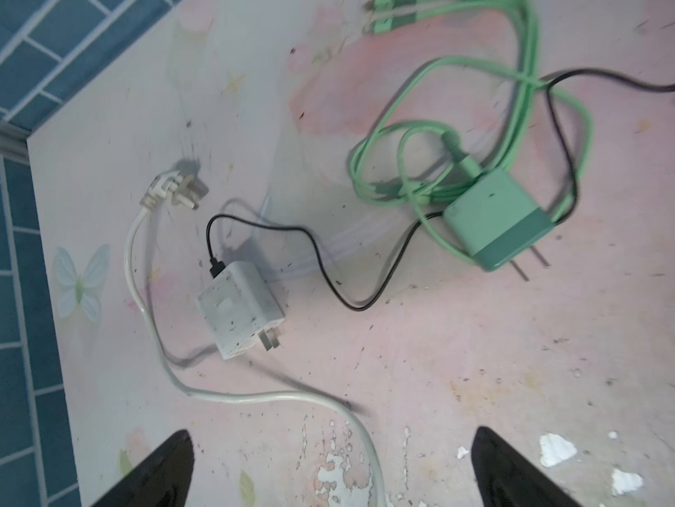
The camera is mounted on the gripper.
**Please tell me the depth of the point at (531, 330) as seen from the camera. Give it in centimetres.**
18.4 centimetres

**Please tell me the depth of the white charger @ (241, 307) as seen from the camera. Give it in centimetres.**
22.2 centimetres

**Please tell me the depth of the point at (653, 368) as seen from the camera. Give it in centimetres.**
16.3 centimetres

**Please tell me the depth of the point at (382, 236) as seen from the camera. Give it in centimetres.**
22.2 centimetres

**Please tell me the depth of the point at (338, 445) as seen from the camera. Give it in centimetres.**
21.6 centimetres

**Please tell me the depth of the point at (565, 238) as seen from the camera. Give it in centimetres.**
18.4 centimetres

